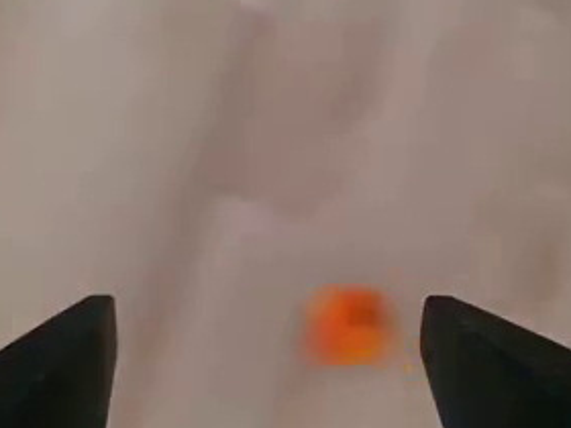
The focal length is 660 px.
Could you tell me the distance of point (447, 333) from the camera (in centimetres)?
9.9

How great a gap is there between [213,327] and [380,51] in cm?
13.7

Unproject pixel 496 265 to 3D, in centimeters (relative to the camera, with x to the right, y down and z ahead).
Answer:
(8.6, 2.2, 28.4)

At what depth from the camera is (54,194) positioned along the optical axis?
0.902ft

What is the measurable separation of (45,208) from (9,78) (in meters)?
0.06

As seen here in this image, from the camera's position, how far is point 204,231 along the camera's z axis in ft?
0.91

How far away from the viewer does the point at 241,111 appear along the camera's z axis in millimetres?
283

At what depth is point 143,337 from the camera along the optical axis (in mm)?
272

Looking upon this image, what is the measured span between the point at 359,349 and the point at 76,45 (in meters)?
0.18

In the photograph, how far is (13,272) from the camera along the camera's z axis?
27.1 cm

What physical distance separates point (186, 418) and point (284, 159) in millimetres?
116

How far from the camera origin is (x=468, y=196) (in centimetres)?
28.6

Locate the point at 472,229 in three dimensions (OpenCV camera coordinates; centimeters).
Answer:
(7.7, 0.6, 28.4)

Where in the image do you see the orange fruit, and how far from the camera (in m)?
(349, 327), 0.275 m

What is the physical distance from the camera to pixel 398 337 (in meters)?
0.28
